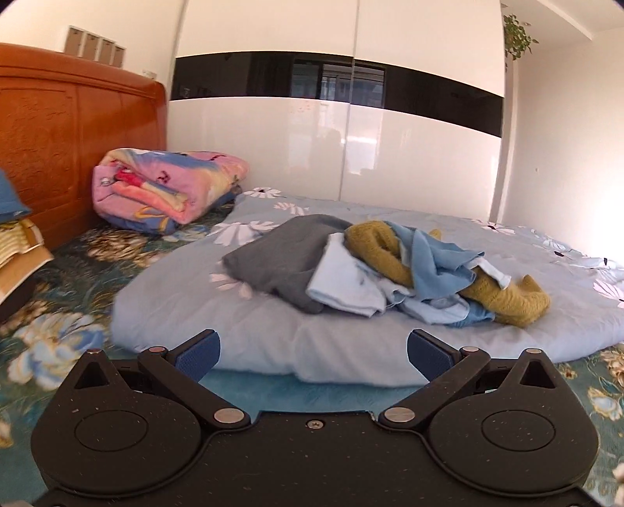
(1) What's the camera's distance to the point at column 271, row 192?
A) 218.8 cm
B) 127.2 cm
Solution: B
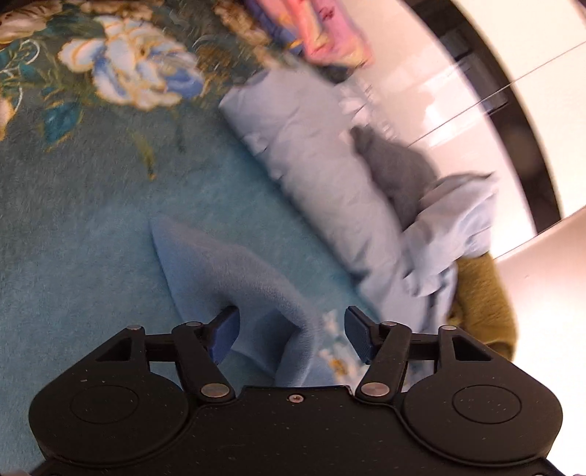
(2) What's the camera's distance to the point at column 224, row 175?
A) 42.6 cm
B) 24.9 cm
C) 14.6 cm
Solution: B
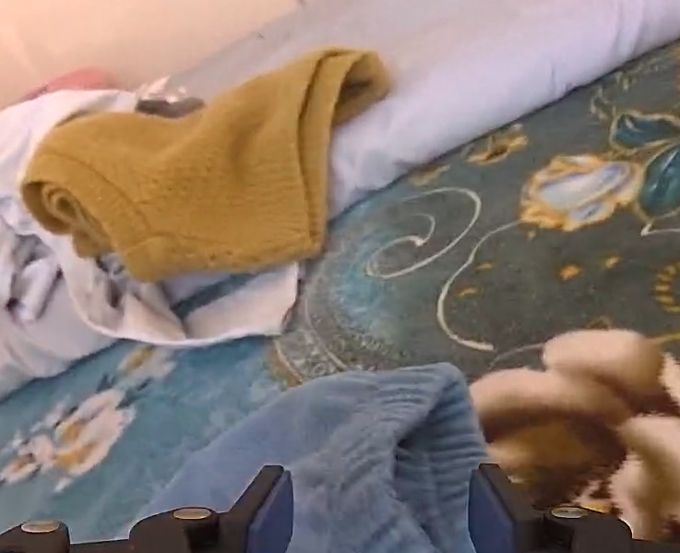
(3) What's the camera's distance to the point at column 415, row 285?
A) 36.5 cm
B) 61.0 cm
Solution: A
